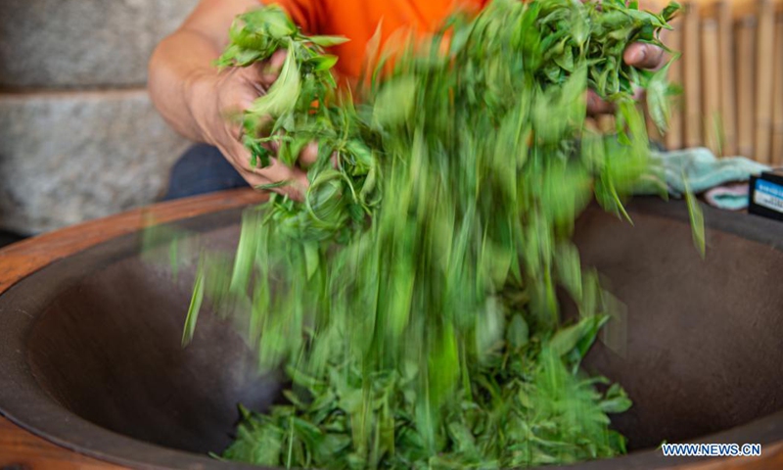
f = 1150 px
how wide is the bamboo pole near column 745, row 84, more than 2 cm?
Yes
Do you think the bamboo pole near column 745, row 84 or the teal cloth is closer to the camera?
The teal cloth
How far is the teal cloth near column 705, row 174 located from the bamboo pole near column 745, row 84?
About 100 cm
